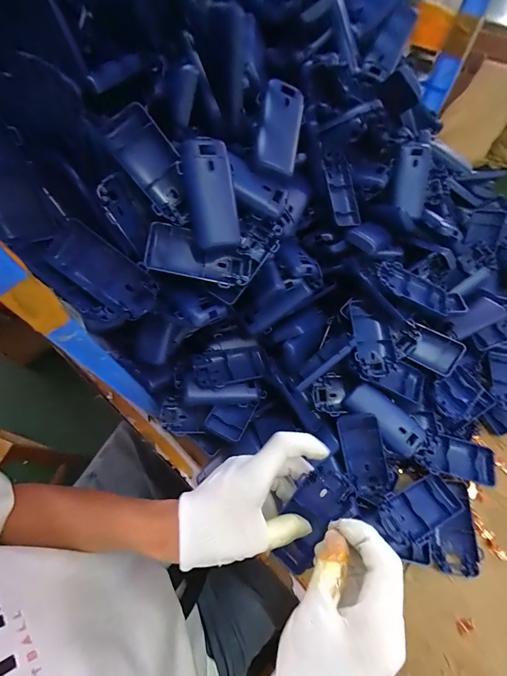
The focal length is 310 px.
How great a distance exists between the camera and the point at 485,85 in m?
1.374

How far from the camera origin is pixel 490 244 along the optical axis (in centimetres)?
45.6

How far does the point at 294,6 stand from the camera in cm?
31.8

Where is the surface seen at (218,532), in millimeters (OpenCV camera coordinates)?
(-28, 156, 250)

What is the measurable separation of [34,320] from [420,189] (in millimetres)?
453

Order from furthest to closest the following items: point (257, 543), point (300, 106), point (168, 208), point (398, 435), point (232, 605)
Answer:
point (232, 605)
point (398, 435)
point (300, 106)
point (168, 208)
point (257, 543)

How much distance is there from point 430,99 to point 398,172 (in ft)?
0.726

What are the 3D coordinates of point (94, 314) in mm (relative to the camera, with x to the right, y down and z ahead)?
(-136, -20, 267)

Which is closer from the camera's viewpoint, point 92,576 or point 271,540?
point 271,540

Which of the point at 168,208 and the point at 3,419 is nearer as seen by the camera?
the point at 168,208

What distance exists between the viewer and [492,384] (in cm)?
41.6

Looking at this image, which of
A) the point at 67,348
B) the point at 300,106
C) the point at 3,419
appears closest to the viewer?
the point at 67,348

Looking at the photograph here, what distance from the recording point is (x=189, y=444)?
0.421 meters

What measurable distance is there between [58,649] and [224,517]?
0.482 feet

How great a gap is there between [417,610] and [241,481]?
0.266 m

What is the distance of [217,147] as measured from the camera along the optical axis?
0.269 meters

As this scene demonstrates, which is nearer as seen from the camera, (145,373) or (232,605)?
(145,373)

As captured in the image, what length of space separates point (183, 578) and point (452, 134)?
1.964 m

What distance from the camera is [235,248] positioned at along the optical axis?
0.981 feet

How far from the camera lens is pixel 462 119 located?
144.6cm

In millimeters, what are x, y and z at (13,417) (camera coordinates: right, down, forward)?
(-1208, 402, 1569)

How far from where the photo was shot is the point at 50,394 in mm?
1558

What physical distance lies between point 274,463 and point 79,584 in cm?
20.6
